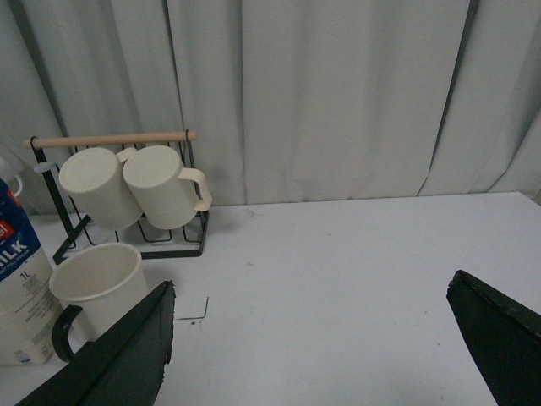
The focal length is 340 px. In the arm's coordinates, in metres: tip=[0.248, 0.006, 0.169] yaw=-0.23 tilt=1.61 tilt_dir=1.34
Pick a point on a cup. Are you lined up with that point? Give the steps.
Cup: pixel (94, 283)
Spot straight below the gripper: below the image
Gap right in the image ≈ -0.229 m
Gap up in the image ≈ 0.236 m
Image right, in the arm's axes = (cos(yaw), sin(yaw)) = (cos(-0.23), sin(-0.23)) = (0.974, -0.228)
Image up, in the arm's axes = (-sin(yaw), cos(yaw)) = (0.228, 0.974)
Move = gap right × image right + gap up × image up = -0.229 × (0.974, -0.228) + 0.236 × (0.228, 0.974) = (-0.169, 0.282) m
New position = tip + move = (0.248, 0.006) + (-0.169, 0.282) = (0.079, 0.288) m
Length of the move = √((-0.169)² + 0.282²) = 0.329 m
Lined up (within 0.02 m)? 0.329 ≥ 0.02, so no
